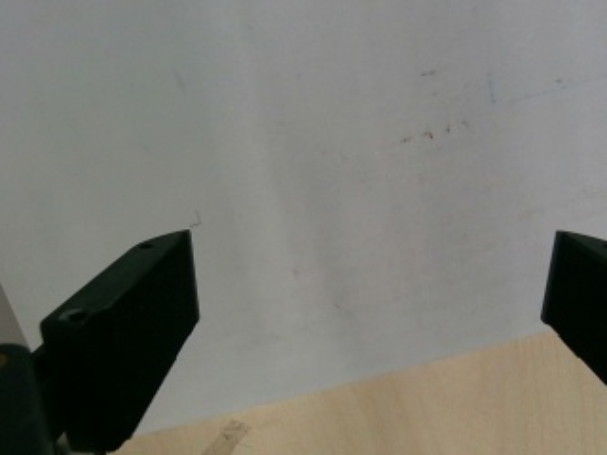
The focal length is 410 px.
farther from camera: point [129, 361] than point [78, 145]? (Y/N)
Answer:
N
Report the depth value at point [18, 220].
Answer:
around 216 mm
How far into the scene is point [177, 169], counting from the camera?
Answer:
around 210 mm
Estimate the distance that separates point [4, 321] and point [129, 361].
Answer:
around 214 mm
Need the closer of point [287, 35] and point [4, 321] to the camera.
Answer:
point [287, 35]
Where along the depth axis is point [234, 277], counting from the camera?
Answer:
around 223 mm
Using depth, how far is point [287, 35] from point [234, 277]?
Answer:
around 124 mm
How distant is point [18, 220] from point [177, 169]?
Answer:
around 85 mm
